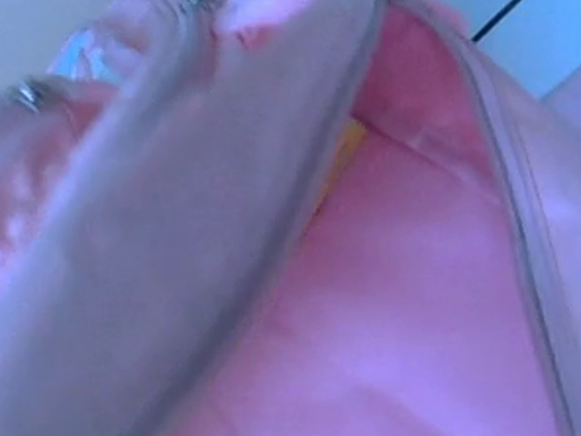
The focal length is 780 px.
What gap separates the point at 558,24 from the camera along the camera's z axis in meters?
0.33

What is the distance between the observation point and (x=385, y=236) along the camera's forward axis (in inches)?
12.52

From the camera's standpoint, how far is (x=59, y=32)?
0.52 metres

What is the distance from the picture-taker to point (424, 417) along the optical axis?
0.29 m

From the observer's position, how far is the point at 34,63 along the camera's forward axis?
52.5 cm

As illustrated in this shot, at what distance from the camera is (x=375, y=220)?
321 mm

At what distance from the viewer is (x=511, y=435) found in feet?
0.91

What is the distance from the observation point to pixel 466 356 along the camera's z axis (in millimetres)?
292

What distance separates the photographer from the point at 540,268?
0.24 m
